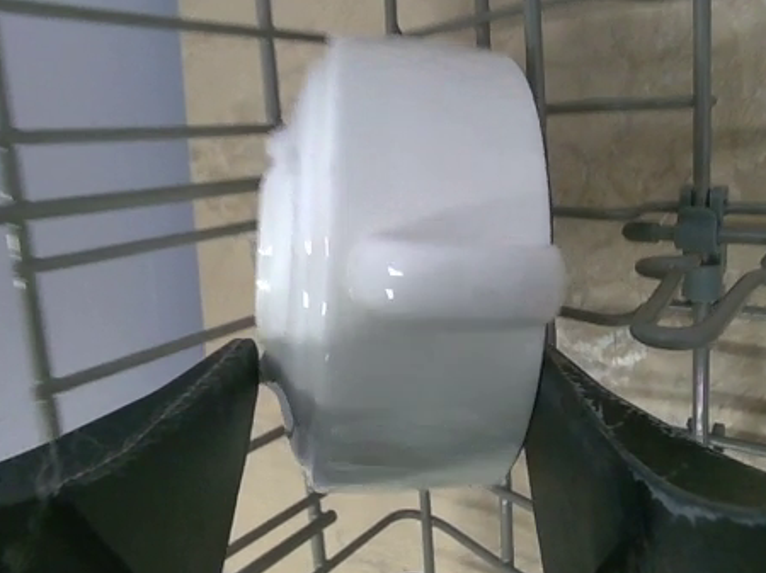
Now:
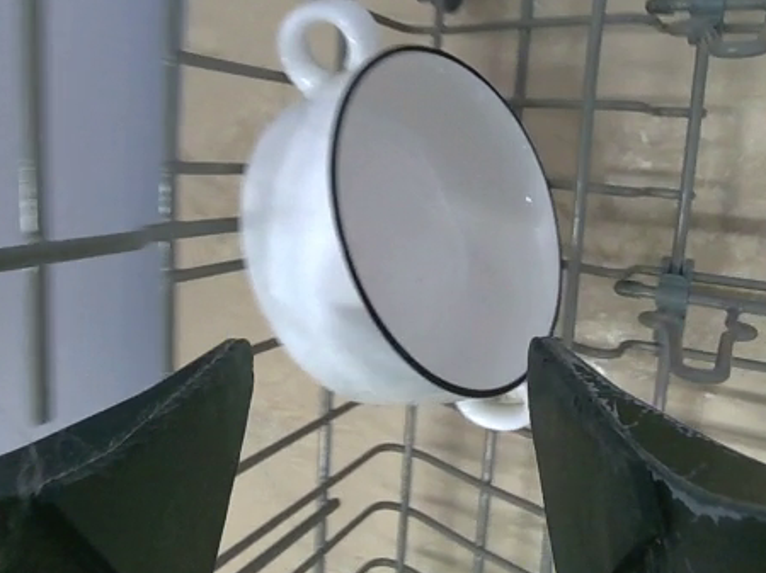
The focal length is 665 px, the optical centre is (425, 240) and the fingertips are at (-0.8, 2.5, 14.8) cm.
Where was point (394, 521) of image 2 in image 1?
[417, 532]
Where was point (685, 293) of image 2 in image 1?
[713, 230]
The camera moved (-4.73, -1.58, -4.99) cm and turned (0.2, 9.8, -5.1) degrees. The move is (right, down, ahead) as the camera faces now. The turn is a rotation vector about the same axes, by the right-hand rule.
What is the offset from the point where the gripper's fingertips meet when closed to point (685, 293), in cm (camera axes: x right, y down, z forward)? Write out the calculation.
Match in image 1: (713, 230)
Lens distortion: small
With the camera's turn undone = (713, 230) rotated by (-0.2, -9.8, 5.1) degrees = (586, 252)
Parallax in x = 586 − 685 = -99 px
Pixels from centre = 586 − 425 = 161 px
Depth = (focal length × move right − pixels from centre × move ahead) / parallax = (665 × (-4.73) − 161 × (-4.99)) / (-99) = (-3145.45 − (-803.39)) / (-99) = -2342.06 / (-99) = 23.7 cm
Right of the camera = (x − centre x) × depth / focal length = (685 − 425) × 23.7 / 665 = 9.3 cm
Down from the camera = (y − centre y) × depth / focal length = (293 − 240) × 23.7 / 665 = 1.9 cm
From the fingertips = (right, down, depth) − fingertips = (9.3, 1.9, 23.7) − (-0.8, 2.5, 14.8) = (10.1, -0.6, 8.9) cm
If I closed now, would that point be between the fingertips? no
